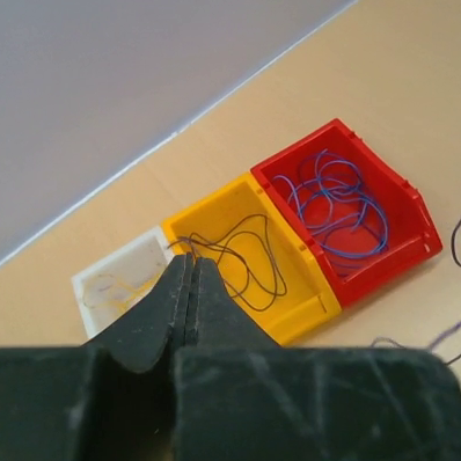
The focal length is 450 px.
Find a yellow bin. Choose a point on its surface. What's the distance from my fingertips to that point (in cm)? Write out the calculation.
Where the fingertips would meet: pixel (195, 264), depth ≈ 14.9 cm
Yellow bin: pixel (272, 275), depth ≈ 52.4 cm
Forward = object depth − fingertip depth = 52.4 − 14.9 = 37.5 cm
Right of the fingertips ≈ 7.5 cm
Down from the fingertips ≈ 5.3 cm
Total distance = √(forward² + right² + down²) = √(37.5² + 7.5² + 5.3²) = 38.6 cm
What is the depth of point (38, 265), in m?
0.650
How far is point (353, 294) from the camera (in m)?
0.453
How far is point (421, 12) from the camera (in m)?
0.684
